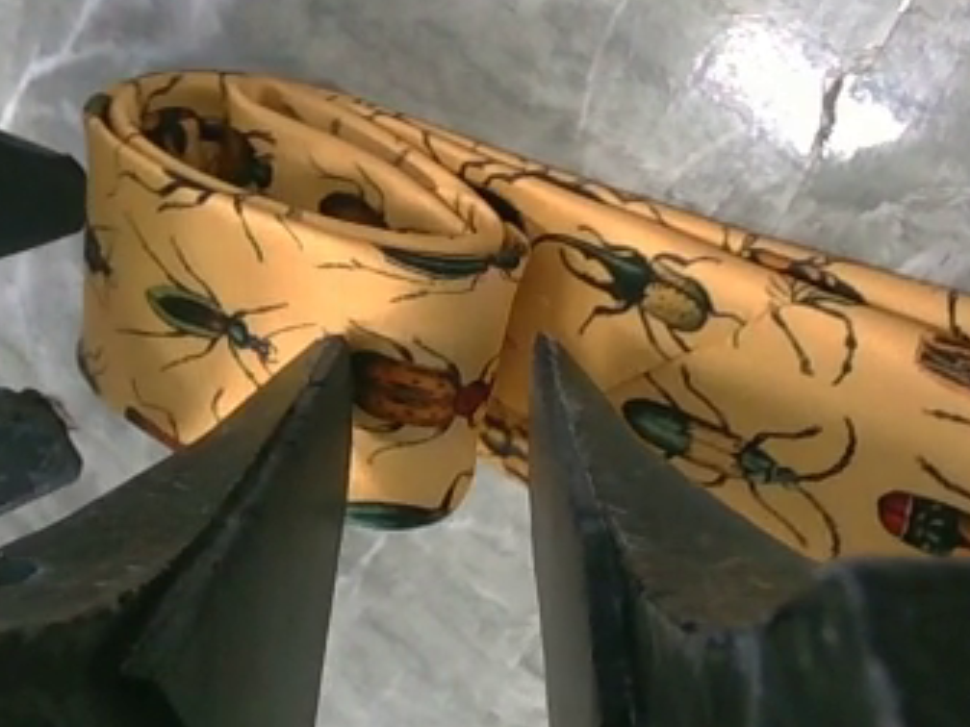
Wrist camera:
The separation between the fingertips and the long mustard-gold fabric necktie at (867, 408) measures 5 centimetres.
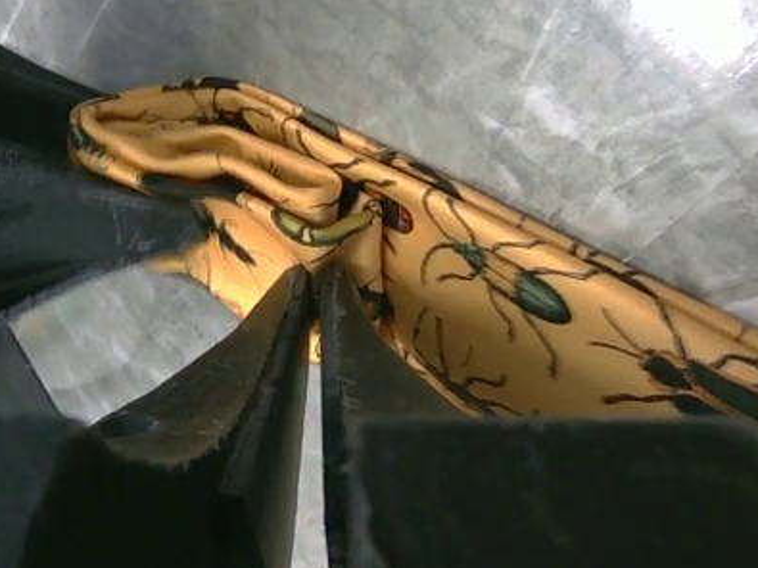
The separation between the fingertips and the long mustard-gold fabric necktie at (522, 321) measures 4 centimetres.
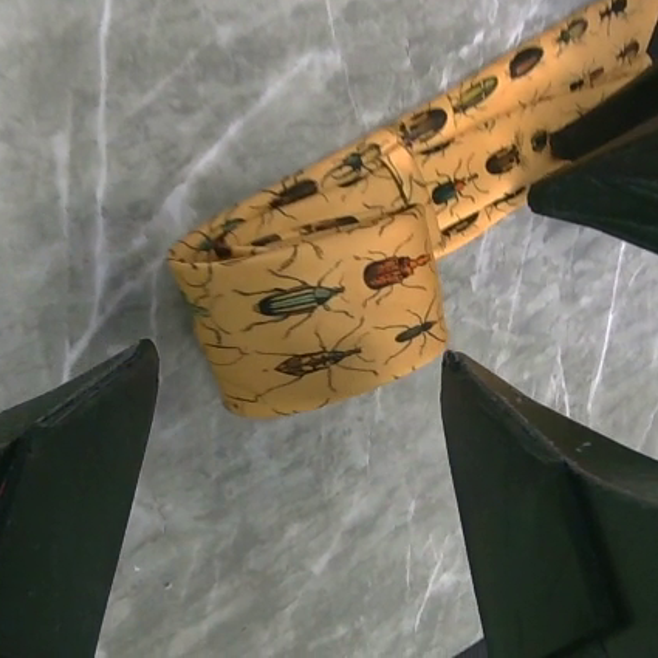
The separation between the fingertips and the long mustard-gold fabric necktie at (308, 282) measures 4 centimetres.
